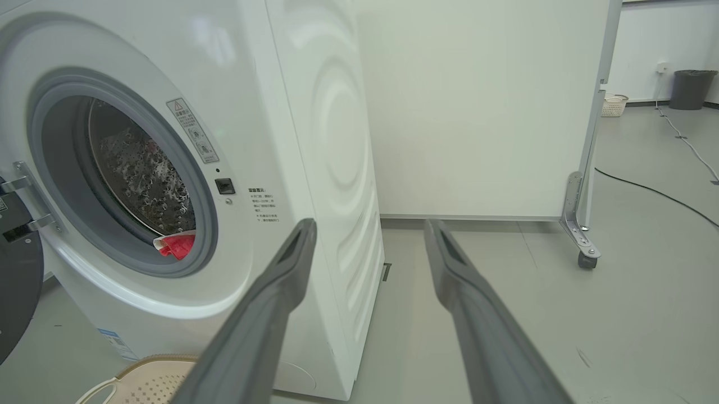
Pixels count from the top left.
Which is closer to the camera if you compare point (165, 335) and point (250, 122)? Point (250, 122)
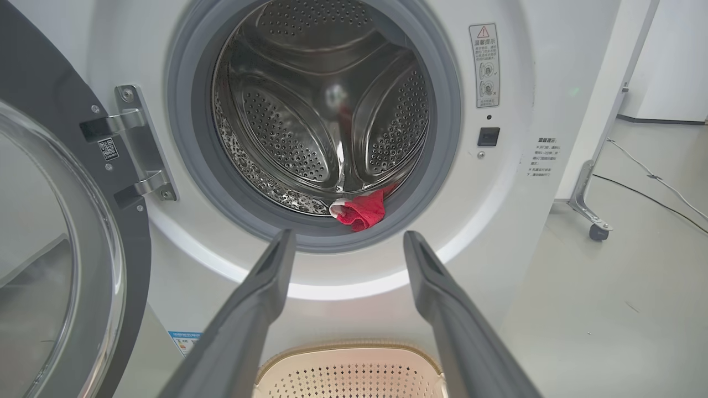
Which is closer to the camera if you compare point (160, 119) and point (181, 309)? Point (160, 119)
